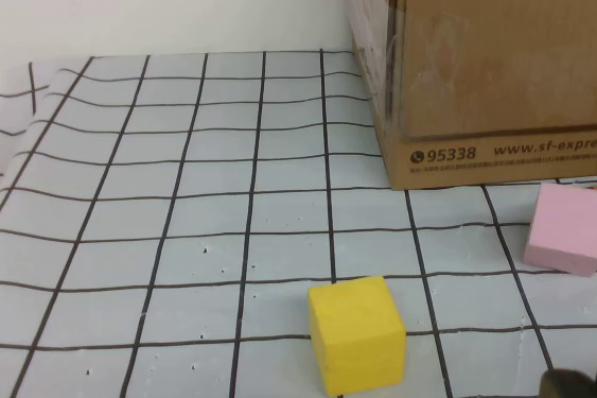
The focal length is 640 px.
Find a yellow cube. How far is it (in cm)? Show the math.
Location: (356, 333)
Endpoints: (348, 281), (368, 389)
Size in pixels = √((368 - 348)² + (389 - 281)²) = 110 px
Real size ≈ 4.9 cm
Distance from the camera = focal length · real size / size in pixels = 640 · 4.9 / 110 = 28.5 cm
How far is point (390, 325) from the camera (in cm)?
27.0
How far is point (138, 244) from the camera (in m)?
0.364
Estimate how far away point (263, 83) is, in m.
0.510
